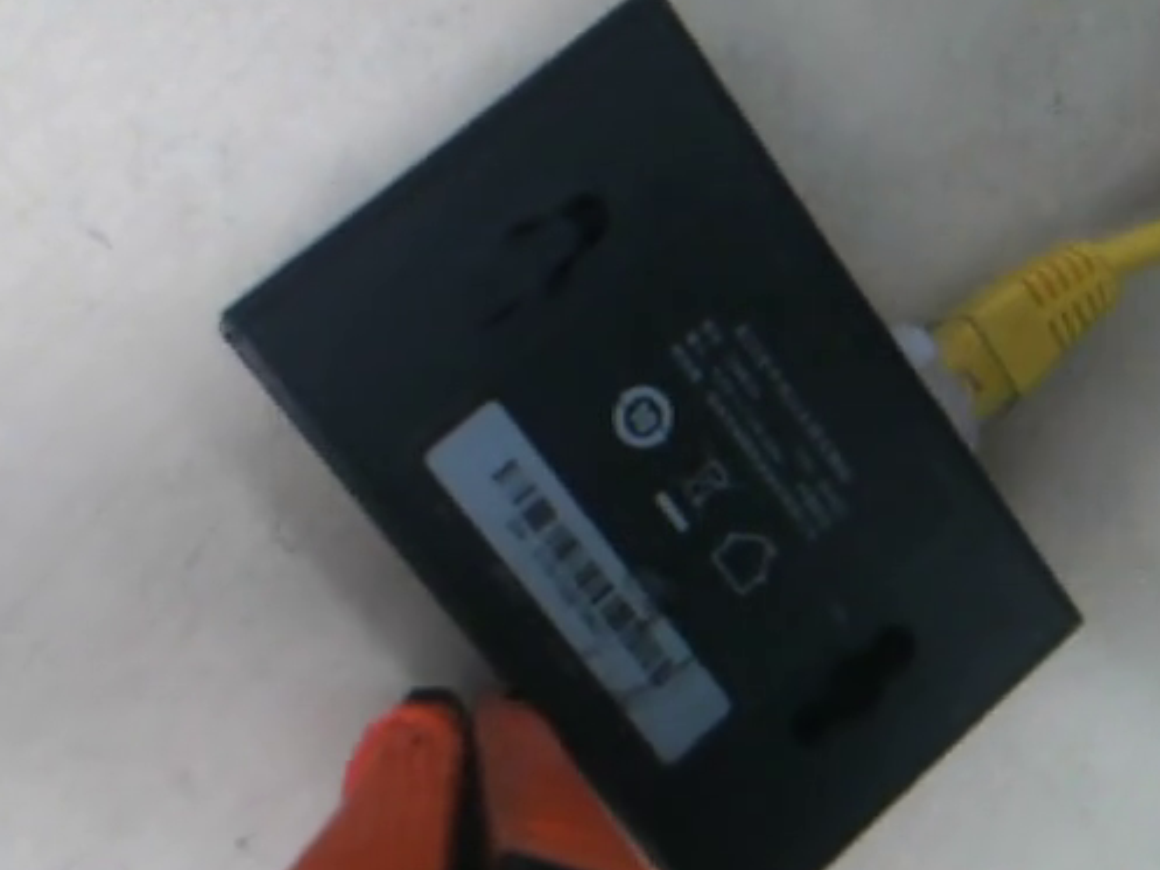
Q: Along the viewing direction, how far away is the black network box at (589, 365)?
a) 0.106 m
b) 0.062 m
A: a) 0.106 m
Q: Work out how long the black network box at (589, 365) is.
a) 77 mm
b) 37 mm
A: a) 77 mm
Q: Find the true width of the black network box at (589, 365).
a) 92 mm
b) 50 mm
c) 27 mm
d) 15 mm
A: b) 50 mm
